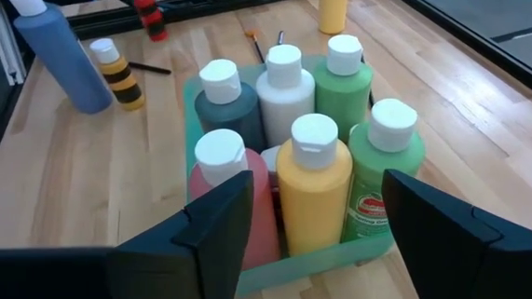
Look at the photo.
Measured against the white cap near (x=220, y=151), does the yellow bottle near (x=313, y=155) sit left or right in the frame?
right
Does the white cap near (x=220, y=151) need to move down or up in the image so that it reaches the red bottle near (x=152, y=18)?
up
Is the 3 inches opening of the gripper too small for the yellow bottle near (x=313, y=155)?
no
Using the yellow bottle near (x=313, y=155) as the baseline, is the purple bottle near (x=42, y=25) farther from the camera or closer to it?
farther
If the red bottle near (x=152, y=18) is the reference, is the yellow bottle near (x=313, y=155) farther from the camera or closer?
closer
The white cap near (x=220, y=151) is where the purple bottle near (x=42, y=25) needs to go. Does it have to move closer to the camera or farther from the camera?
closer
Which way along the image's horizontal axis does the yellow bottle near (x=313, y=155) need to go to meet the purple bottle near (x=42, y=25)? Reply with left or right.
left
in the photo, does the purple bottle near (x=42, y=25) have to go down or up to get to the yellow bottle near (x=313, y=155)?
down
